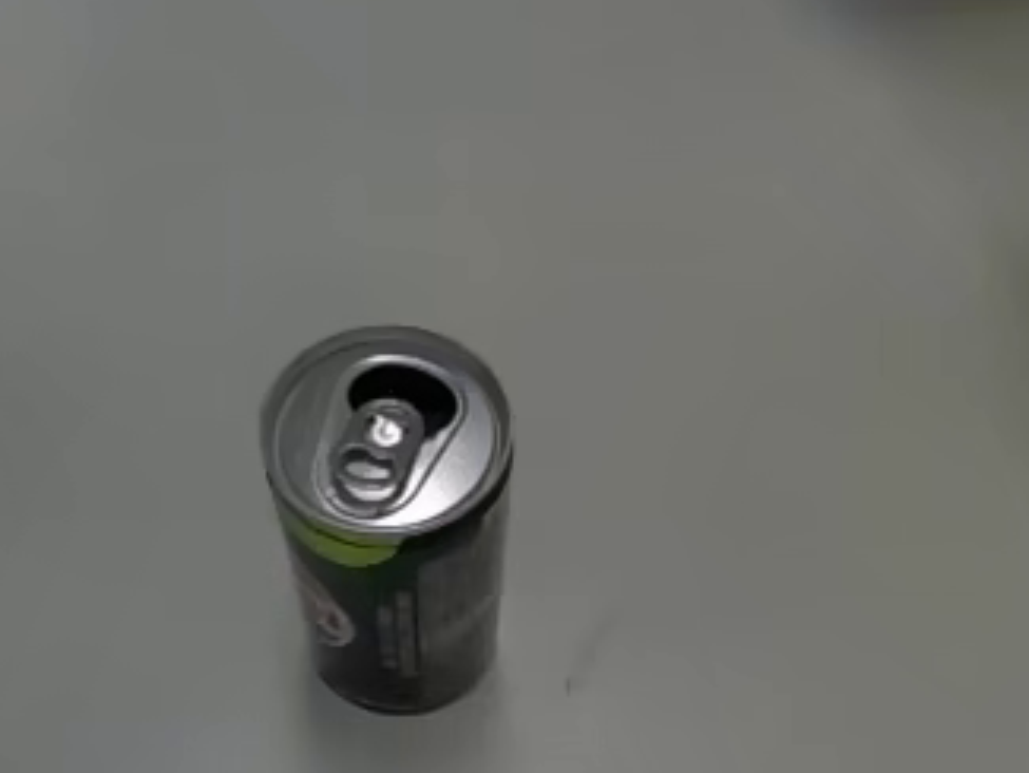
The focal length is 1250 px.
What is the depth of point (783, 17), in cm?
47.5
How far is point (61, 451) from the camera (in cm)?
35.9
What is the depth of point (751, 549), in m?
0.36
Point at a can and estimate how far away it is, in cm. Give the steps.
Location: (391, 489)
Edges: (283, 519), (505, 519)
Span in pixels = 505 - 283 = 222 px
Real span ≈ 4.6 cm
Depth = focal length × real span / span in pixels = 1250 × 4.6 / 222 = 25.9 cm
